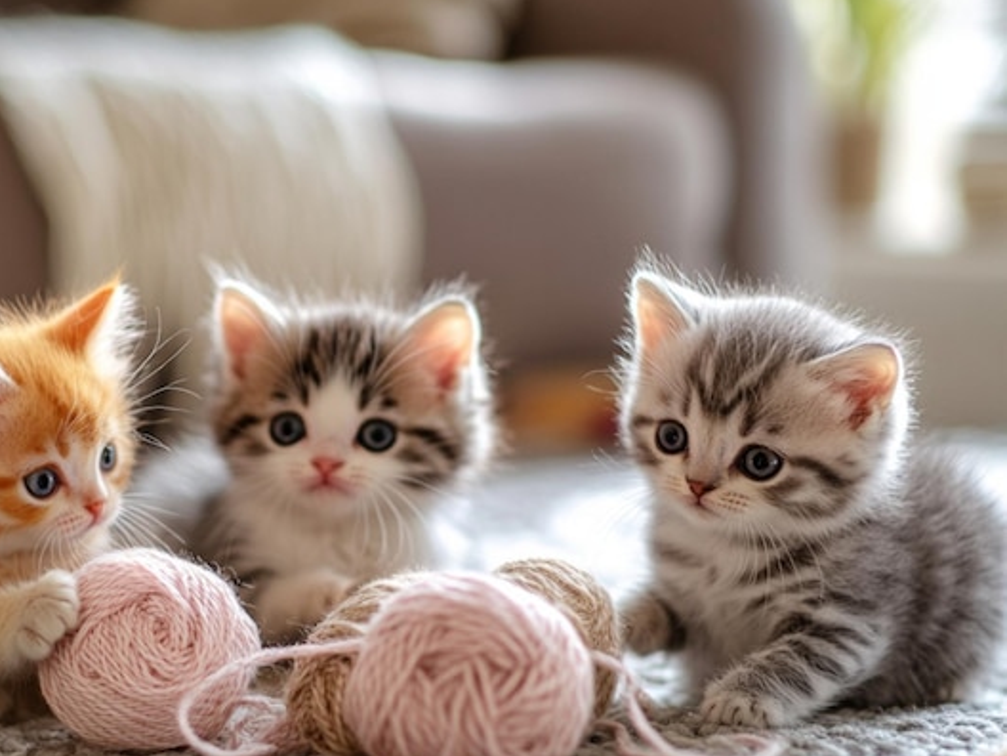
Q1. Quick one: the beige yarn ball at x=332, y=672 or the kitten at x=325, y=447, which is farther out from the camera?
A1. the kitten

